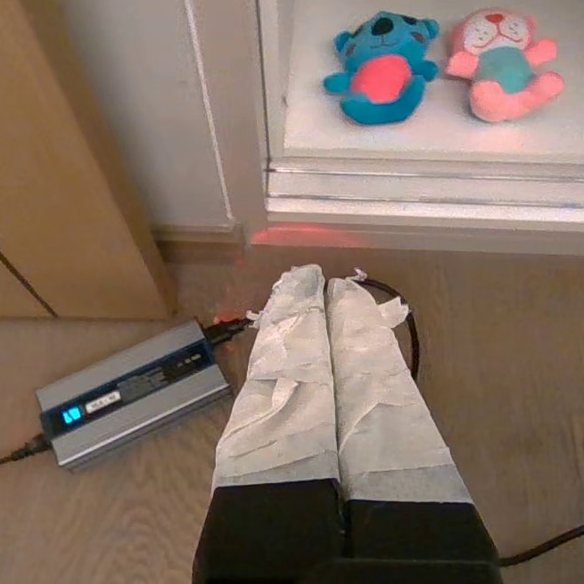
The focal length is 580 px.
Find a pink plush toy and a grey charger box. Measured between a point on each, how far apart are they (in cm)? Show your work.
Pink plush toy: pixel (497, 54), depth ≈ 78.4 cm
Grey charger box: pixel (157, 380), depth ≈ 72.4 cm
Offset in the image plane ≈ 62.4 cm
Depth offset = 78.4 - 72.4 = 6.0 cm
Distance = √(offset in the image plane² + depth offset²) = √(62.4² + 6.0²) = 62.7 cm
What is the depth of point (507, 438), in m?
0.72
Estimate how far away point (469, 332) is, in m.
0.78
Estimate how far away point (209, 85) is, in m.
0.58
